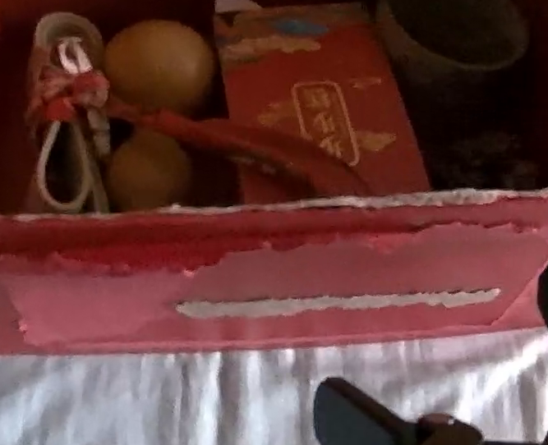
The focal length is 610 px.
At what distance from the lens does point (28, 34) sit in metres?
0.325

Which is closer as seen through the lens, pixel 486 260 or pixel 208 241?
pixel 208 241

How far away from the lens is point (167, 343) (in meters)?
0.246

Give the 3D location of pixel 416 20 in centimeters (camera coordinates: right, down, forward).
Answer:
(8.2, -11.0, 32.0)

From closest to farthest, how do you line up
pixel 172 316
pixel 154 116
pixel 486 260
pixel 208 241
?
pixel 208 241, pixel 486 260, pixel 172 316, pixel 154 116

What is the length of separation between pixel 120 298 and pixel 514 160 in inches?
7.30

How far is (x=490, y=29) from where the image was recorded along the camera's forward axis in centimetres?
30.9

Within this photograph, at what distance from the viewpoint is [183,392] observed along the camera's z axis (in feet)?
0.832

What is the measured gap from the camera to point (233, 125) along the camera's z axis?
245 mm

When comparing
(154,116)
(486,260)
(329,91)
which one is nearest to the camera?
(486,260)

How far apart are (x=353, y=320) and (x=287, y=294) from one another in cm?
4.7

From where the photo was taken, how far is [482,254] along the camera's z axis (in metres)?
0.183

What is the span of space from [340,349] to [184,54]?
0.496 ft

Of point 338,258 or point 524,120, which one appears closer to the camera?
point 338,258

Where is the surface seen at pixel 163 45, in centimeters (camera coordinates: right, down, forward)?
(-4.9, -8.2, 27.2)

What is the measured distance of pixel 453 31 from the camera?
1.065ft

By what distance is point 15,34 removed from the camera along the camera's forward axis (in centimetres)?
32.2

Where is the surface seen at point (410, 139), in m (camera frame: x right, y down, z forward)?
(0.060, -0.036, 0.261)

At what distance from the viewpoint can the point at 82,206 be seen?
257 millimetres

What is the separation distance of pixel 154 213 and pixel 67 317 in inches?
3.18

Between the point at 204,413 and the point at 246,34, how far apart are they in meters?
0.177

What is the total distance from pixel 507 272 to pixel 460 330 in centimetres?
6.9

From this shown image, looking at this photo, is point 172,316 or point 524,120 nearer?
point 172,316
